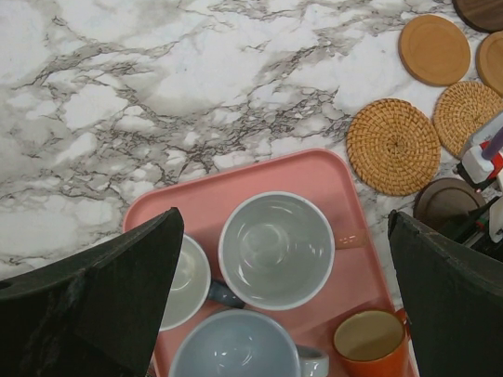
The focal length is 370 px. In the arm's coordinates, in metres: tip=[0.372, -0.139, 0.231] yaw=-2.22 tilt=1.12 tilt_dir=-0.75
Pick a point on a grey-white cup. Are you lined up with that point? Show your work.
Grey-white cup: at (238, 351)
Spot straight below the gripper: (255, 243)
Offset right in the image ≈ -0.012 m
Offset up in the image ≈ -0.087 m
Image right, in the arm's axes = (cos(yaw), sin(yaw)) = (cos(-2.22), sin(-2.22)) = (-0.605, -0.797)
Image up, in the arm's axes = (-sin(yaw), cos(yaw)) = (0.797, -0.605)
Move = offset right * image right + offset up * image up = -0.012 * (-0.605, -0.797) + (-0.087) * (0.797, -0.605) = (-0.062, 0.062) m
New position = tip + move = (0.372, -0.139) + (-0.062, 0.062) = (0.310, -0.077) m
Length of the move = sqrt((-0.062)^2 + 0.062^2) = 0.088 m
Lined up (within 0.02 m)? 0.088 >= 0.02, so no
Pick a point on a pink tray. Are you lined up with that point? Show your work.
Pink tray: at (317, 175)
Spot straight below the gripper: (255, 243)
Offset right in the image ≈ 0.064 m
Offset up in the image ≈ 0.071 m
Image right, in the arm's axes = (cos(yaw), sin(yaw)) = (cos(-2.22), sin(-2.22)) = (-0.605, -0.797)
Image up, in the arm's axes = (-sin(yaw), cos(yaw)) = (0.797, -0.605)
Move = offset right * image right + offset up * image up = 0.064 * (-0.605, -0.797) + 0.071 * (0.797, -0.605) = (0.018, -0.094) m
New position = tip + move = (0.372, -0.139) + (0.018, -0.094) = (0.390, -0.233) m
Length of the move = sqrt(0.018^2 + (-0.094)^2) = 0.096 m
Lined up (within 0.02 m)? 0.096 >= 0.02, so no
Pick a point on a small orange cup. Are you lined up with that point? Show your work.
Small orange cup: at (370, 341)
Spot straight below the gripper: (255, 243)
Offset right in the image ≈ 0.104 m
Offset up in the image ≈ -0.086 m
Image right, in the arm's axes = (cos(yaw), sin(yaw)) = (cos(-2.22), sin(-2.22)) = (-0.605, -0.797)
Image up, in the arm's axes = (-sin(yaw), cos(yaw)) = (0.797, -0.605)
Move = offset right * image right + offset up * image up = 0.104 * (-0.605, -0.797) + (-0.086) * (0.797, -0.605) = (-0.131, -0.031) m
New position = tip + move = (0.372, -0.139) + (-0.131, -0.031) = (0.241, -0.170) m
Length of the move = sqrt((-0.131)^2 + (-0.031)^2) = 0.135 m
Lined up (within 0.02 m)? 0.135 >= 0.02, so no
